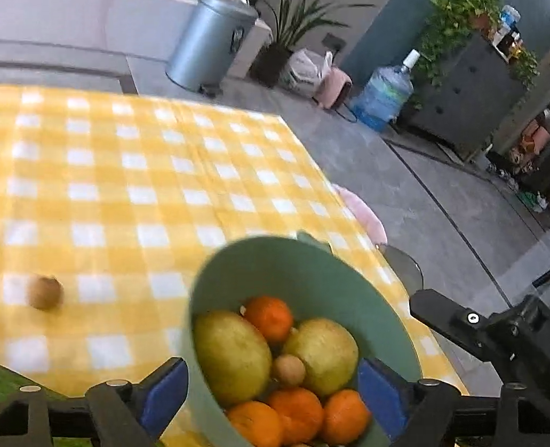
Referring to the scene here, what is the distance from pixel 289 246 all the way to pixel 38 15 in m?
1.498

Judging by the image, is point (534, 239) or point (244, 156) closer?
point (244, 156)

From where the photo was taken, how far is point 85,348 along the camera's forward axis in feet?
0.796

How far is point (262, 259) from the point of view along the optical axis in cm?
30.3

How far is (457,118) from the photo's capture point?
2847 millimetres

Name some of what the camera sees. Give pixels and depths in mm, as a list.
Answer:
- yellow checked cloth (57, 180): 334 mm

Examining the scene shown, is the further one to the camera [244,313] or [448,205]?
[448,205]

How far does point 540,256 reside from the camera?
2.840 metres

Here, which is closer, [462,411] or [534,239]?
[462,411]

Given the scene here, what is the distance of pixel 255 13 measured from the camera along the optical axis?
1.441m

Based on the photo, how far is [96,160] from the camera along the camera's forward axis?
0.380 metres

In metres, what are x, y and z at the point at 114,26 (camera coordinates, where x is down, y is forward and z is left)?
(-0.802, 1.367, 0.629)

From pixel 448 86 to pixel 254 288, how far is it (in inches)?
108.17

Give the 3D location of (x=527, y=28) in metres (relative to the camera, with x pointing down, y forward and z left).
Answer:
(-1.724, 2.596, -2.110)

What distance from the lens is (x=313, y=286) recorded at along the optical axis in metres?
0.331

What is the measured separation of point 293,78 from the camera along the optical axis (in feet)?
6.687

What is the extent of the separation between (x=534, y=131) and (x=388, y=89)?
2800 mm

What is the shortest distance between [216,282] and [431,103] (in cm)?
275.7
